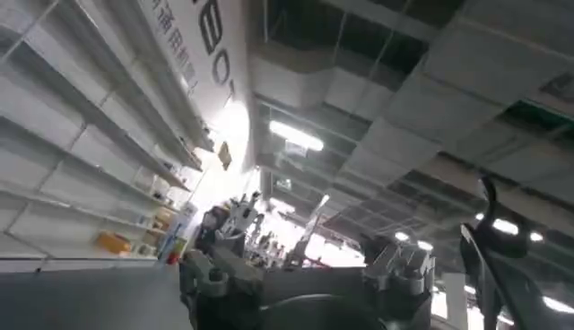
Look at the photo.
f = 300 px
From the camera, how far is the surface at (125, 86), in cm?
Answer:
The depth is 229.6 centimeters.
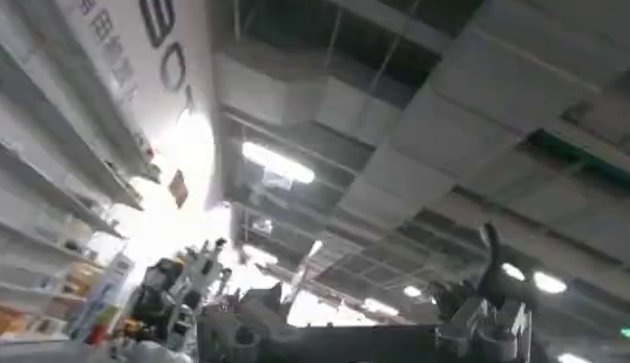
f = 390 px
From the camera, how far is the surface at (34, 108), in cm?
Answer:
The depth is 243.0 centimeters.
